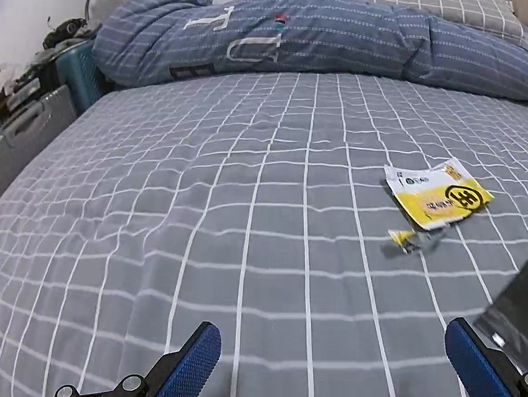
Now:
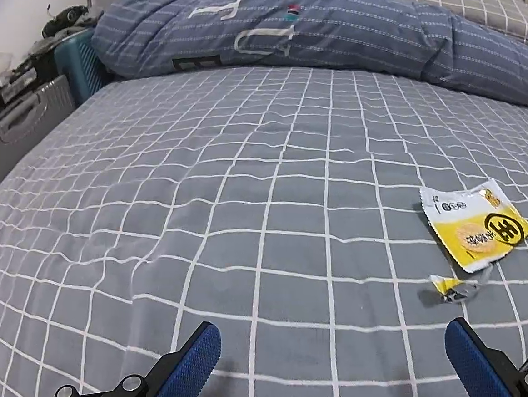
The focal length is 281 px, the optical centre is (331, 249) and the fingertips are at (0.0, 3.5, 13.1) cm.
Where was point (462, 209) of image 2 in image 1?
[425, 183]
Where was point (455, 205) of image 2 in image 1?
[418, 179]
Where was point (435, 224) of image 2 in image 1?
[398, 194]
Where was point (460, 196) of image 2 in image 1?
[423, 172]
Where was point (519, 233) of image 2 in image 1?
[478, 201]
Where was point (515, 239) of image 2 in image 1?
[474, 205]
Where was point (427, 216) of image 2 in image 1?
[391, 188]
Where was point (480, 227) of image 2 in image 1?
[440, 196]
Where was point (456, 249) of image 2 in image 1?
[416, 212]
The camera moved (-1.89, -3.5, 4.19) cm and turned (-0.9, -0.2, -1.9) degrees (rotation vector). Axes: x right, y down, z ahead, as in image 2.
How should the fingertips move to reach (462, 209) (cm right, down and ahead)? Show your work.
Same point in image 1: (425, 183)
Lens distortion: too large to triangulate
Depth ≈ 24.1 cm
Right of the camera ≈ 12.3 cm
Down from the camera ≈ -3.7 cm
Offset = (right, down, depth) - fingertips = (12.3, -3.7, 24.1) - (0.0, 3.5, 13.1) = (12.3, -7.2, 11.0) cm
Would closing now pinch that exact spot? no
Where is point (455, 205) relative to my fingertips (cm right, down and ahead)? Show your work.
Same point in image 1: (418, 179)
Lens distortion: too large to triangulate
Depth ≈ 24.5 cm
Right of the camera ≈ 11.7 cm
Down from the camera ≈ -4.2 cm
Offset = (right, down, depth) - fingertips = (11.7, -4.2, 24.5) - (0.0, 3.5, 13.1) = (11.7, -7.7, 11.4) cm
Would closing now pinch that exact spot? no
